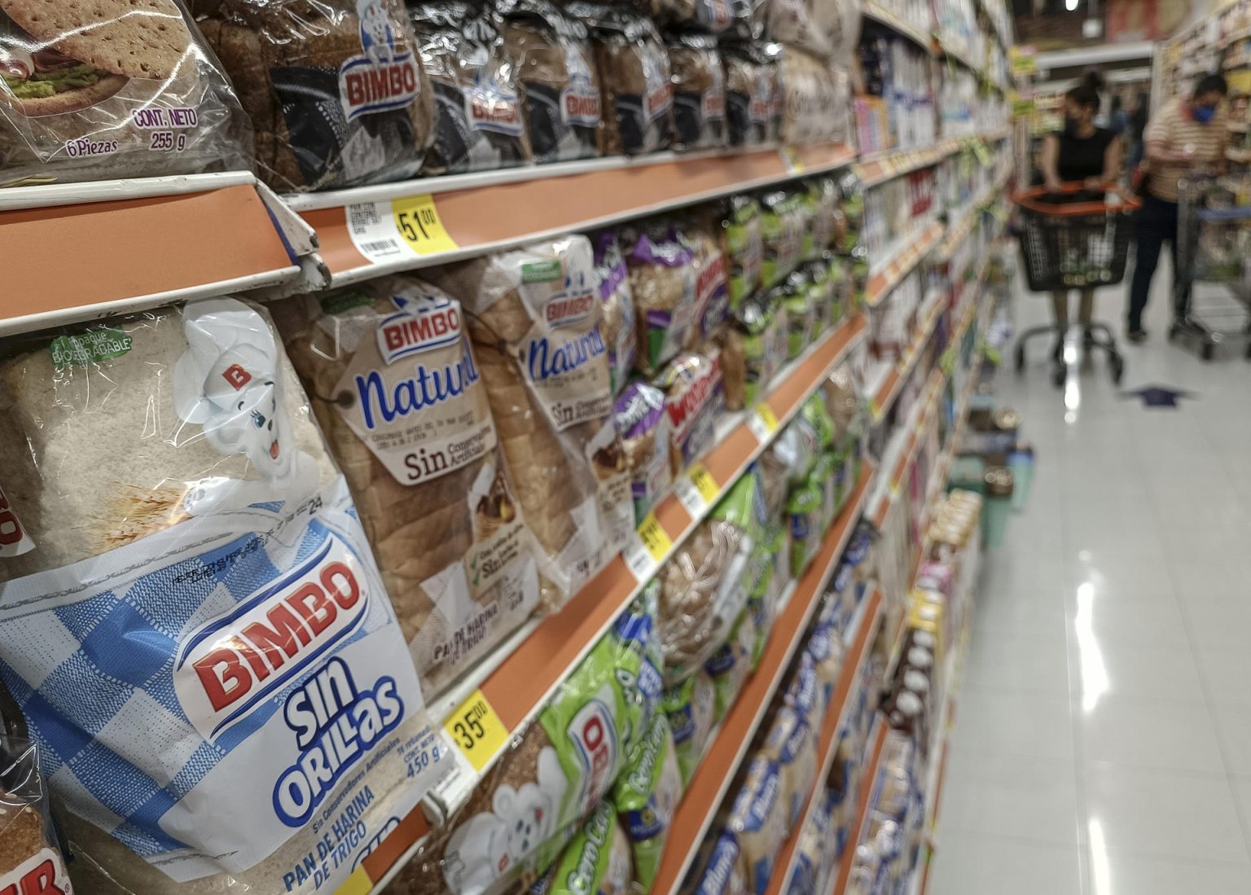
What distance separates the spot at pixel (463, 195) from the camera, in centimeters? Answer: 94.0 cm.
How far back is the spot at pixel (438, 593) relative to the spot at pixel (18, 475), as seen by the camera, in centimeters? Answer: 26.1 cm.
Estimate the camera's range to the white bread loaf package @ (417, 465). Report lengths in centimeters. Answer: 86.6 cm.
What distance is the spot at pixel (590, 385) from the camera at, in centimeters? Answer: 107.6 cm.
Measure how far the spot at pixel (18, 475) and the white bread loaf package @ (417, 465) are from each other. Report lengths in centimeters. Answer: 29.7 cm.
